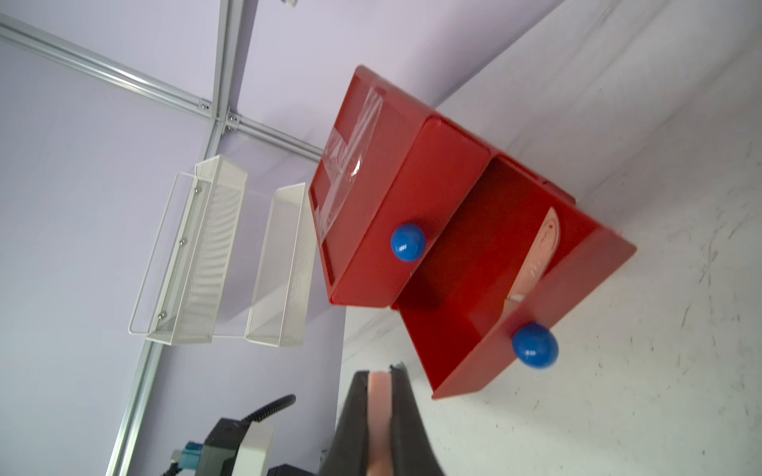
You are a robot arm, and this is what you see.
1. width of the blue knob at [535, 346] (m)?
0.029 meters.
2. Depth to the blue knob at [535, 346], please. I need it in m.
0.194 meters.
